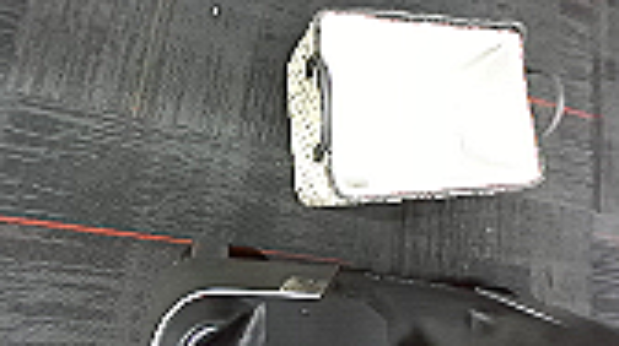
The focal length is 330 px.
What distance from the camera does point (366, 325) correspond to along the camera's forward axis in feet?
1.13

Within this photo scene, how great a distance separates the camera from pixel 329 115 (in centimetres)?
43.2

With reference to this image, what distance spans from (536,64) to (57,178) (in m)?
1.06

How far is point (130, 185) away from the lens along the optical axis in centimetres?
53.4

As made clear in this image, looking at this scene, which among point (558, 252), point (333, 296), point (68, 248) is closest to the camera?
point (333, 296)

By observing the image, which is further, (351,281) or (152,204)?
(152,204)

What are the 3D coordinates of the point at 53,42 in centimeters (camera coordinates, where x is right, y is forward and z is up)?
(-40.4, 52.6, 22.5)

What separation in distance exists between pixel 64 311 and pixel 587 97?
1.24 m

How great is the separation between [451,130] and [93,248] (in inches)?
23.16

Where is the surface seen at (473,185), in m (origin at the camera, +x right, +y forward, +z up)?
(0.262, 0.514, -0.006)

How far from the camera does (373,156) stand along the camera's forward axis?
0.48 meters

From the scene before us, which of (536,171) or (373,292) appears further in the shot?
(536,171)

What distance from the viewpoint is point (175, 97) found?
569 millimetres

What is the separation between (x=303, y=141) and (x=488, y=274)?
508mm

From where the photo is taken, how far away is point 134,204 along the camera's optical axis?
532 mm

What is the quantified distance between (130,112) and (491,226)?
760 millimetres

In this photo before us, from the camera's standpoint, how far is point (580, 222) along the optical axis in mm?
804

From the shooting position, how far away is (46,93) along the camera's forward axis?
0.51 m

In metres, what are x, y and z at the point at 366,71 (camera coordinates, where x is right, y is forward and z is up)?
(0.092, 0.495, 0.166)

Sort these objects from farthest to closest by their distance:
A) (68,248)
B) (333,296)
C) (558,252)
(558,252) > (68,248) > (333,296)

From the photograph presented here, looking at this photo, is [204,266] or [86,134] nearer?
[204,266]

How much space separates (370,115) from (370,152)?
5.6cm

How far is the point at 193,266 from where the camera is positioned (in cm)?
37.4
